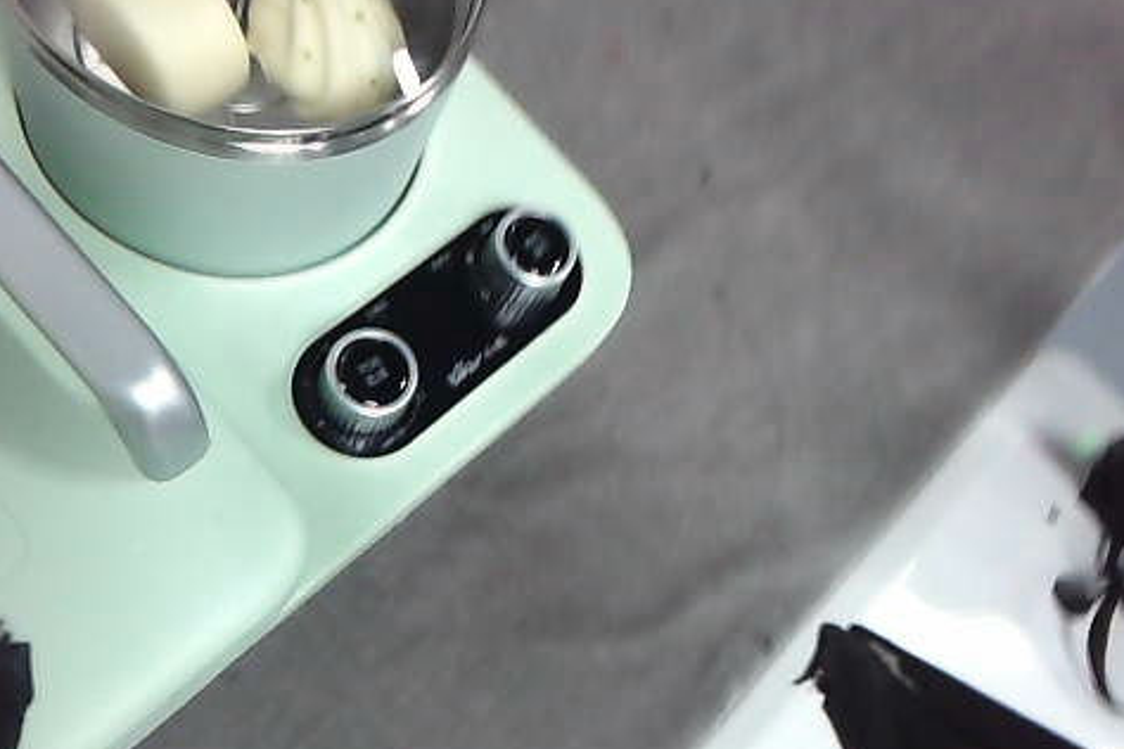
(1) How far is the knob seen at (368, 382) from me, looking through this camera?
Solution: 372 millimeters
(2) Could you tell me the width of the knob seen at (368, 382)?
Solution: 34 millimeters
